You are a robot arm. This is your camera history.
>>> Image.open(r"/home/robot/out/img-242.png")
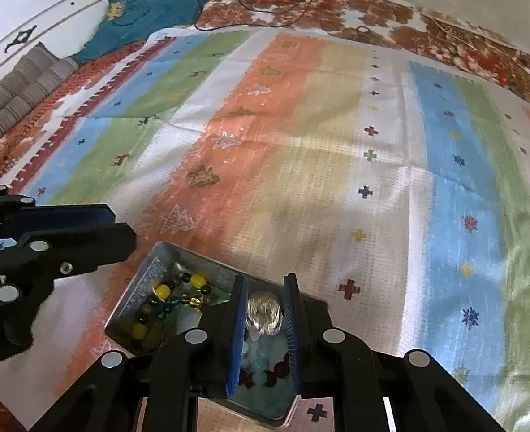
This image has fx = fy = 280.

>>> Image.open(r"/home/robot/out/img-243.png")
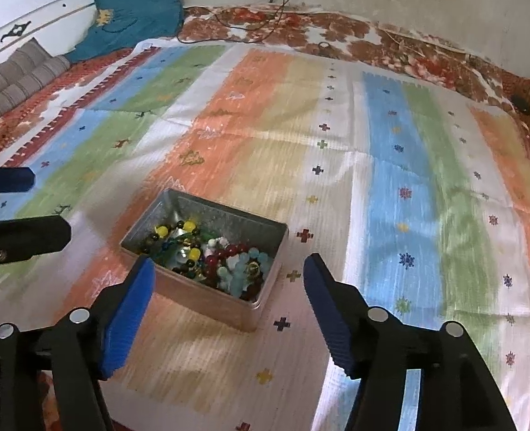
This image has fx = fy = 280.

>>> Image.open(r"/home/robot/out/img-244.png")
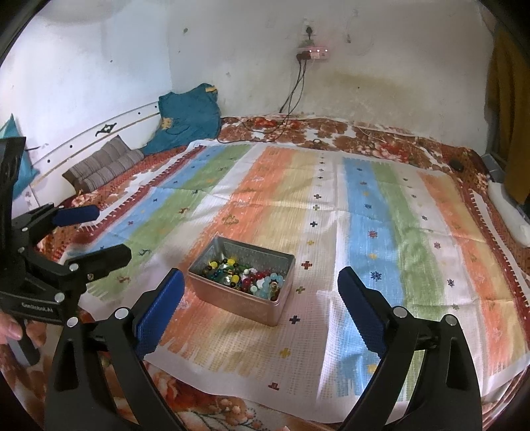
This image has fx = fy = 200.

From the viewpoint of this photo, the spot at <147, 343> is 6.2 cm away.
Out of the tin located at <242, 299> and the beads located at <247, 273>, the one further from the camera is the beads.
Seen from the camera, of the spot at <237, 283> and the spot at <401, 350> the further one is the spot at <237, 283>.
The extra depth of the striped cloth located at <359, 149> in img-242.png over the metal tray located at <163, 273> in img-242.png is 11.1 cm.
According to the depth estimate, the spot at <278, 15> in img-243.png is 83.9 cm from the camera.
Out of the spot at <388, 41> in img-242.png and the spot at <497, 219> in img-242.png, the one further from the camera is the spot at <388, 41> in img-242.png.
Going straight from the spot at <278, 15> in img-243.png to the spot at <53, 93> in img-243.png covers 81.3 cm.
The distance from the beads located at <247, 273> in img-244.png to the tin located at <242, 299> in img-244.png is 9.3 cm.
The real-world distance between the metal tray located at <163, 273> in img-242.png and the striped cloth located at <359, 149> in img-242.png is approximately 26.9 cm.
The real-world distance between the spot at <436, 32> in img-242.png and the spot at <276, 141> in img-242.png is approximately 67.4 cm.
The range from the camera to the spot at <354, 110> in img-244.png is 90.6 cm.
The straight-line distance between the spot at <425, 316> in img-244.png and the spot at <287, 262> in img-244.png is 26.9 cm.
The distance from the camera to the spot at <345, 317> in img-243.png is 8.4 cm.
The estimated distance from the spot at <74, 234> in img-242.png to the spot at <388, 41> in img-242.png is 76.2 cm.
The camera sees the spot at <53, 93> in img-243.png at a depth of 55.9 cm.
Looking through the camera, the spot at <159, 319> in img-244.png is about 7.5 cm away.
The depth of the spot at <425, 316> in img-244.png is 23.5 cm.
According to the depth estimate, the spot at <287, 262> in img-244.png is 30.5 cm from the camera.
